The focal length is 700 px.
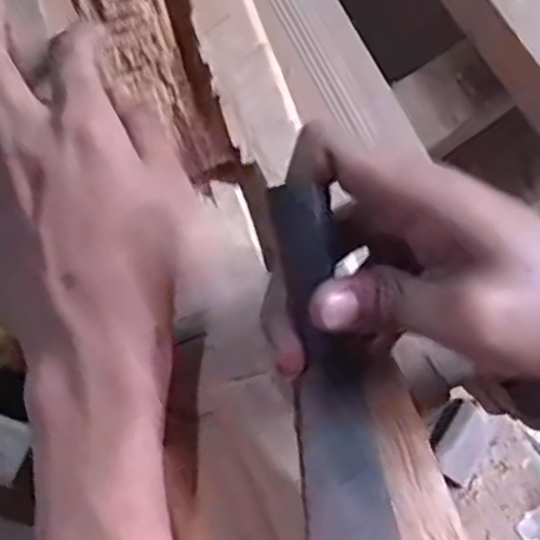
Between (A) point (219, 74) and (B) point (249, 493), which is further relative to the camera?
(A) point (219, 74)

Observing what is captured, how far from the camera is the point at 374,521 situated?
0.271 m

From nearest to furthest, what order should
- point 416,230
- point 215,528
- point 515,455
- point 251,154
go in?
point 416,230 < point 215,528 < point 251,154 < point 515,455

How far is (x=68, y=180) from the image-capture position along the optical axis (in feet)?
0.866

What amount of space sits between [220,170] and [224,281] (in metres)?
0.056

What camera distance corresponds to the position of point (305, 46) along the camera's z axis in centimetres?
36.5

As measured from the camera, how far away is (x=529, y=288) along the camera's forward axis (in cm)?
22.7

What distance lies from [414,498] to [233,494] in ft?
0.249

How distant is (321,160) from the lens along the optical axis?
0.237 meters

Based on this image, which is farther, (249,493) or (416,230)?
(249,493)

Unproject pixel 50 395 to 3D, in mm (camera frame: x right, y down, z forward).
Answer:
(-82, 47, 258)

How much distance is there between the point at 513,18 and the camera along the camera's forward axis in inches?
14.81

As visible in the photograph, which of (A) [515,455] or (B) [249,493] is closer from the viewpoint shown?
(B) [249,493]

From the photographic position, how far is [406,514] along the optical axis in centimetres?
29.4

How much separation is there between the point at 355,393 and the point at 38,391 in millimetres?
120

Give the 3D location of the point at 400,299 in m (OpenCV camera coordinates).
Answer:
(0.044, 0.010, 0.242)

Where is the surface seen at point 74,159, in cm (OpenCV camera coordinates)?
(-7.5, -4.2, 26.5)

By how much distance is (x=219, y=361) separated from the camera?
0.989 feet

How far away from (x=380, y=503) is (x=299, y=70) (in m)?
0.213

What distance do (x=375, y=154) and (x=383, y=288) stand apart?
0.151ft

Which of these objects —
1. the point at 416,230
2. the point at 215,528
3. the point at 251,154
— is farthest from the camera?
the point at 251,154

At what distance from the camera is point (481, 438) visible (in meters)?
1.021

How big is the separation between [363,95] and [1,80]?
0.174 m
